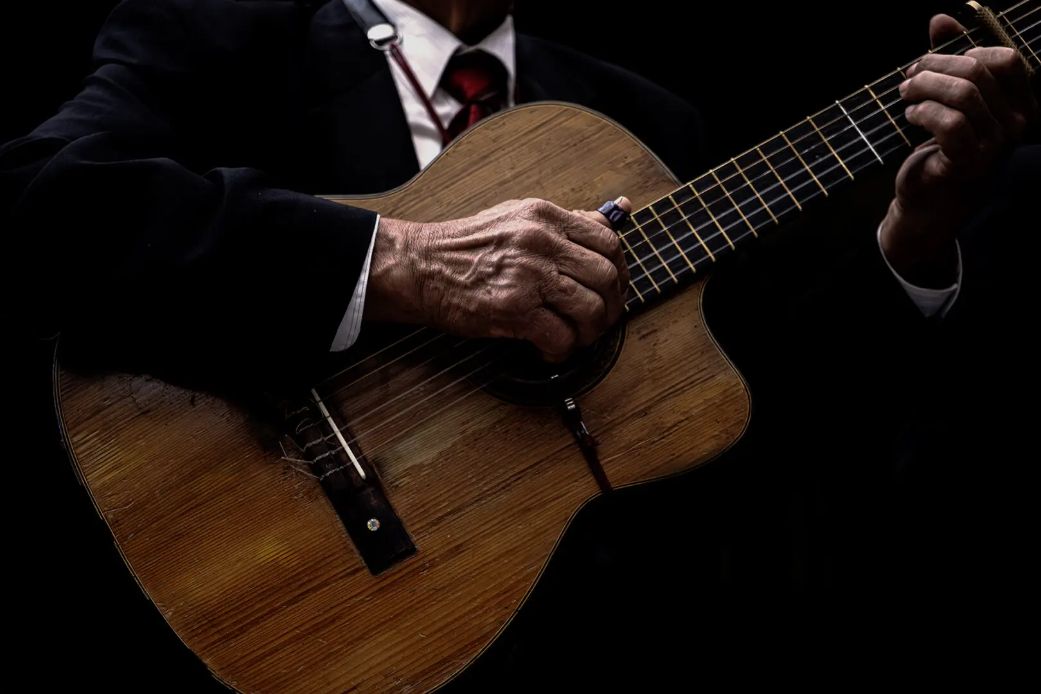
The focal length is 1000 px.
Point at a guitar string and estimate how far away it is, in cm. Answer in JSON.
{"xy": [679, 208], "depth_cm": 69.0}
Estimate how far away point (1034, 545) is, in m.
0.833
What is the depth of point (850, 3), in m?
0.963
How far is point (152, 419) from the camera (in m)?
0.629
